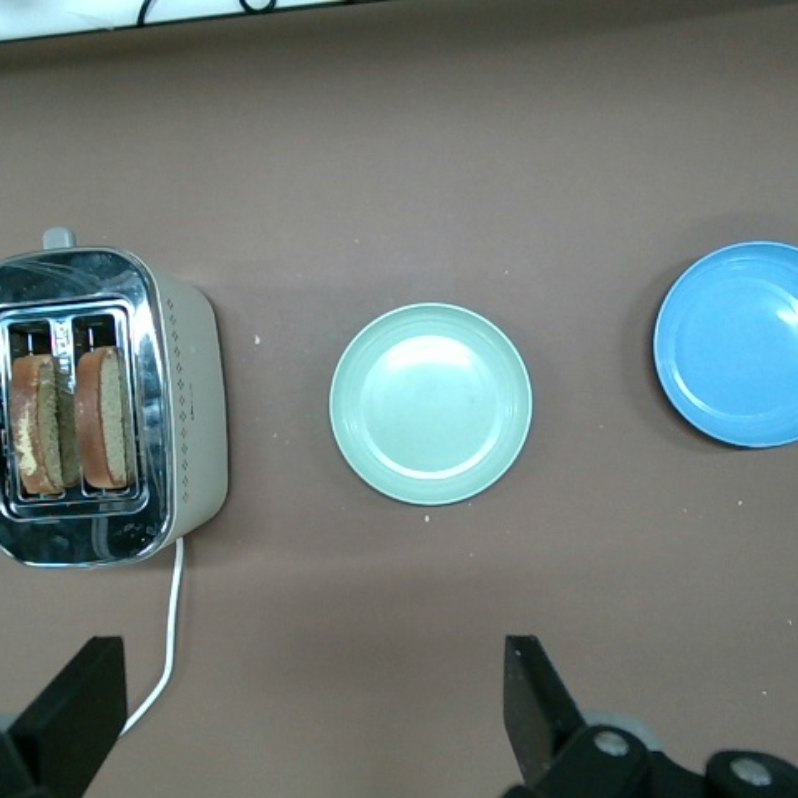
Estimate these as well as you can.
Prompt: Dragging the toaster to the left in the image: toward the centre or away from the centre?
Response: away from the centre

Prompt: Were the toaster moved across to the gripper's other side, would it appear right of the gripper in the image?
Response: yes

